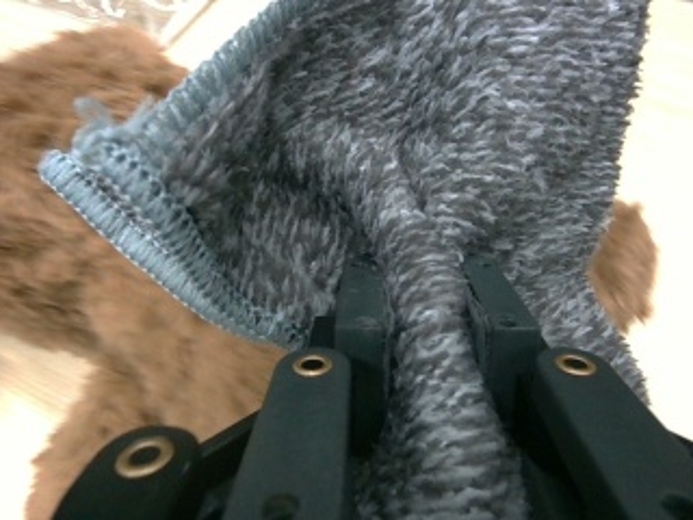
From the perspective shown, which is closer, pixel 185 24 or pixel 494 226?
pixel 494 226

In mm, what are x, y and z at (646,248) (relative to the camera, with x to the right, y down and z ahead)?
(168, -7, 253)

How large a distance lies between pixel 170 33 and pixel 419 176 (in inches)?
13.34

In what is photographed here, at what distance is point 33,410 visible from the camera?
245 mm

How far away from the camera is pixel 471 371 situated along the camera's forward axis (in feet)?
0.266

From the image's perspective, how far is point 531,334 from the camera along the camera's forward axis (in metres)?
0.076

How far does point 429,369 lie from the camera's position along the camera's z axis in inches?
3.24

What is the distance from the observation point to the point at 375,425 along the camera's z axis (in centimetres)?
8.1

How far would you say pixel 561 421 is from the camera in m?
0.061

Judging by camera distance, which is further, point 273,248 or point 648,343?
point 648,343

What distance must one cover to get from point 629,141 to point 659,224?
6.3cm

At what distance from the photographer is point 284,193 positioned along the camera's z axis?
0.456 feet

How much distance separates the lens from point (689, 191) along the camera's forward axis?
270 millimetres

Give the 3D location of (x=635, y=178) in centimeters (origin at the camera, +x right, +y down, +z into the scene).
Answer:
(17.8, -5.0, 27.8)

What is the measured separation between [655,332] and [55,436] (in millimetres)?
302

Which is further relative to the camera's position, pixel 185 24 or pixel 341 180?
pixel 185 24

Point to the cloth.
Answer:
(438,139)

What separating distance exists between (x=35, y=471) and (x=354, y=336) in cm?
22.7
